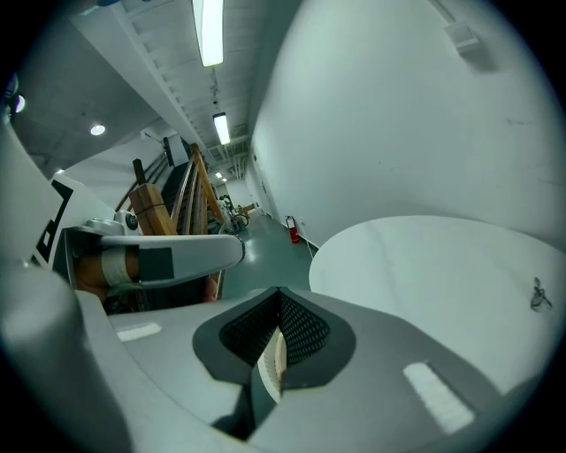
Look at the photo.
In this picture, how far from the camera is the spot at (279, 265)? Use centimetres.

176.0 centimetres

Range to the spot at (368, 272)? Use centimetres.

26.7 centimetres

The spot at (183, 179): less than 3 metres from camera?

yes

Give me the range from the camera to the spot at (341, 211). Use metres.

0.941 metres

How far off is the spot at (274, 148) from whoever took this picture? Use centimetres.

169.9 centimetres

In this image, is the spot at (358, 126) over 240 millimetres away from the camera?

yes

